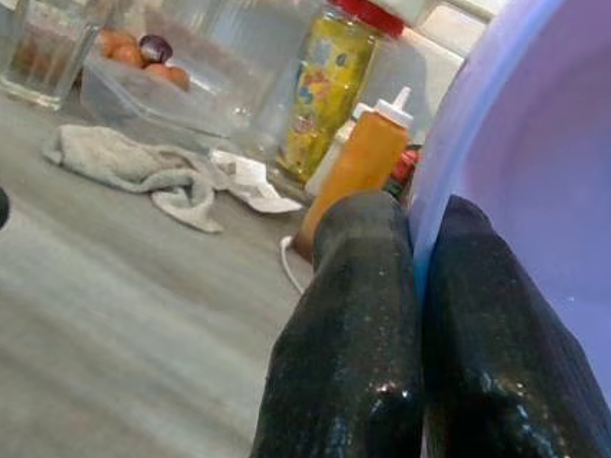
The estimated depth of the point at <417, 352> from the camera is six centimetres.
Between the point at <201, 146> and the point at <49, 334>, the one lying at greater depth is the point at <201, 146>.
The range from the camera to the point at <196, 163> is fifty-five centimetres.
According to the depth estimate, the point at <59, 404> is twenty-six centimetres from the camera.
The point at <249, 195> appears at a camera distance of sixty centimetres.
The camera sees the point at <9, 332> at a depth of twenty-nine centimetres.
